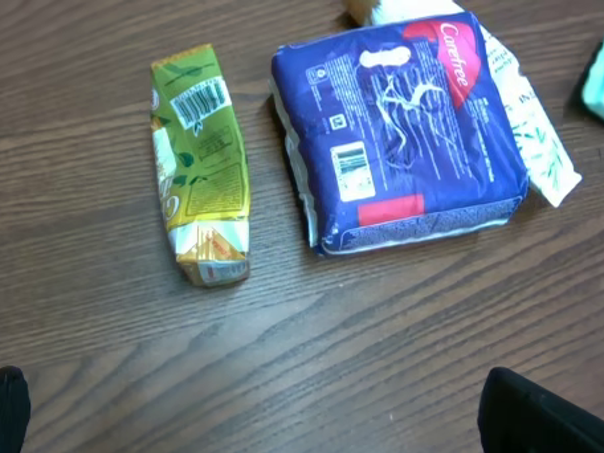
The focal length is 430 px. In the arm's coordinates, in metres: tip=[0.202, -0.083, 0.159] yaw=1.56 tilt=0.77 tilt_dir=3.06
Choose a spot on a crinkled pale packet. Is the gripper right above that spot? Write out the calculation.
Crinkled pale packet: pixel (555, 178)
Going straight down, the gripper lands at: (226, 381)
Error right in the image: about 0.205 m
Error up in the image: about 0.123 m
Image right, in the arm's axes = (cos(yaw), sin(yaw)) = (cos(1.56), sin(1.56)) = (0.011, 1.000)
Image up, in the arm's axes = (-sin(yaw), cos(yaw)) = (-1.000, 0.011)
Move = error right * image right + error up * image up = 0.205 * (0.011, 1.000) + 0.123 * (-1.000, 0.011) = (-0.121, 0.206) m
Target = tip + move = (0.202, -0.083) + (-0.121, 0.206) = (0.081, 0.123) m
Length of the move = sqrt((-0.121)^2 + 0.206^2) = 0.239 m
Lined up (within 0.02 m)? 0.239 >= 0.02, so no
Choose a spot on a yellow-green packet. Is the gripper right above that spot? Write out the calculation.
Yellow-green packet: pixel (199, 146)
Going straight down, the gripper lands at: (226, 381)
Error right in the image: about -0.019 m
Error up in the image: about 0.133 m
Image right, in the arm's axes = (cos(yaw), sin(yaw)) = (cos(1.56), sin(1.56)) = (0.011, 1.000)
Image up, in the arm's axes = (-sin(yaw), cos(yaw)) = (-1.000, 0.011)
Move = error right * image right + error up * image up = -0.019 * (0.011, 1.000) + 0.133 * (-1.000, 0.011) = (-0.133, -0.018) m
Target = tip + move = (0.202, -0.083) + (-0.133, -0.018) = (0.069, -0.101) m
Length of the move = sqrt((-0.133)^2 + (-0.018)^2) = 0.134 m
Lined up (within 0.02 m)? 0.134 >= 0.02, so no
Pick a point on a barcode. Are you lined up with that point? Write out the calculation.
Barcode: pixel (205, 98)
Going straight down, the gripper lands at: (226, 381)
Error right in the image: about -0.016 m
Error up in the image: about 0.153 m
Image right, in the arm's axes = (cos(yaw), sin(yaw)) = (cos(1.56), sin(1.56)) = (0.011, 1.000)
Image up, in the arm's axes = (-sin(yaw), cos(yaw)) = (-1.000, 0.011)
Move = error right * image right + error up * image up = -0.016 * (0.011, 1.000) + 0.153 * (-1.000, 0.011) = (-0.153, -0.014) m
Target = tip + move = (0.202, -0.083) + (-0.153, -0.014) = (0.049, -0.097) m
Length of the move = sqrt((-0.153)^2 + (-0.014)^2) = 0.154 m
Lined up (within 0.02 m)? 0.154 >= 0.02, so no
